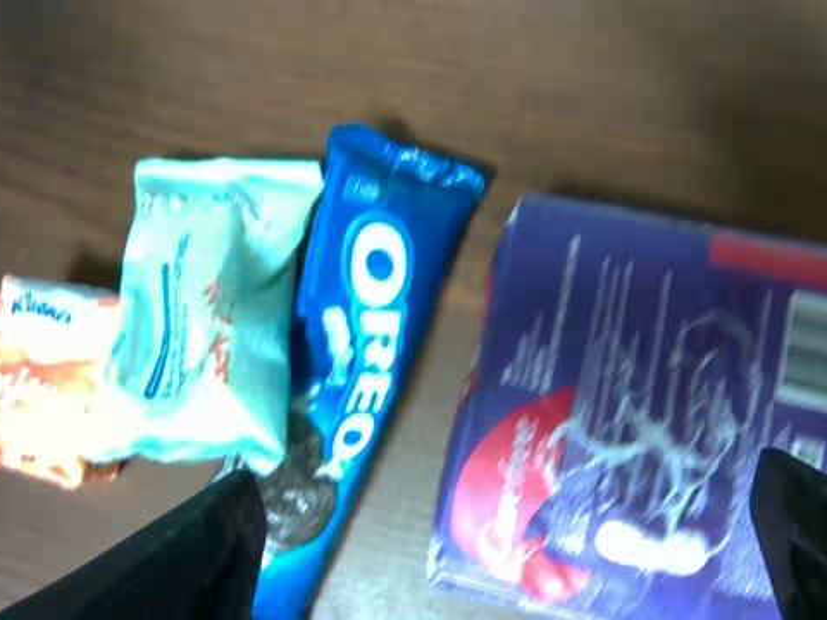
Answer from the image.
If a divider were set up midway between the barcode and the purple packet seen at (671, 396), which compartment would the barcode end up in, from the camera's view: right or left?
right

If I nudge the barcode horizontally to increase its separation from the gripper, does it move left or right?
right

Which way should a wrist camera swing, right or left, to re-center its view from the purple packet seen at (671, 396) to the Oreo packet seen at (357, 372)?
left

